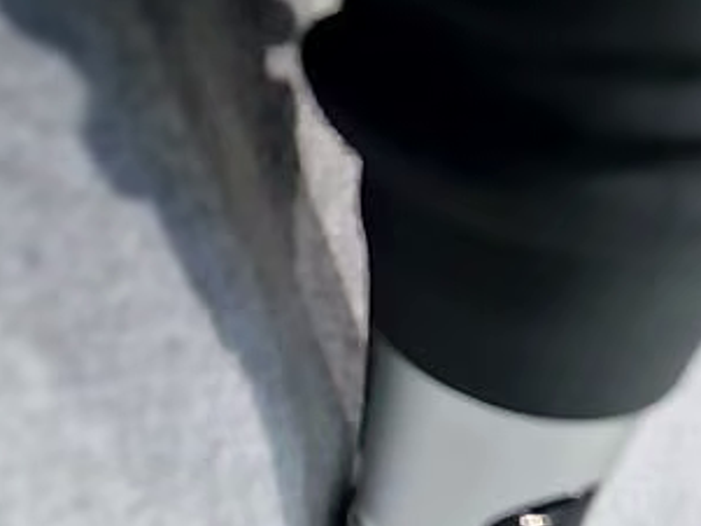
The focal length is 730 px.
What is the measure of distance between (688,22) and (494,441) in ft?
0.155

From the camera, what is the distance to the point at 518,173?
7.3cm

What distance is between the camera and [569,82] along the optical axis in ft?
0.244

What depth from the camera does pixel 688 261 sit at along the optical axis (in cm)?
7.7

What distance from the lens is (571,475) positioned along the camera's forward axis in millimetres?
91

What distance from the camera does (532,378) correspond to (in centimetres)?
8.3

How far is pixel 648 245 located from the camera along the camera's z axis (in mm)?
75

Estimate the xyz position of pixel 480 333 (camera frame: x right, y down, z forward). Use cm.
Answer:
(1.4, 0.8, 8.2)

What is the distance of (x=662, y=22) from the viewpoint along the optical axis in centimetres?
8.0

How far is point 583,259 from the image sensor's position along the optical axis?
0.249ft

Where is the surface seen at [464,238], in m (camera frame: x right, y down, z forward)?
(0.011, -0.002, 0.078)

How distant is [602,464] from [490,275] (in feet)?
0.100

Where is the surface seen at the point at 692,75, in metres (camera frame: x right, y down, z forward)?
(0.029, -0.016, 0.072)

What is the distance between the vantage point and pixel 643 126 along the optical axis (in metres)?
0.071

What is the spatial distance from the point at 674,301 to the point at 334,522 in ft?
0.167
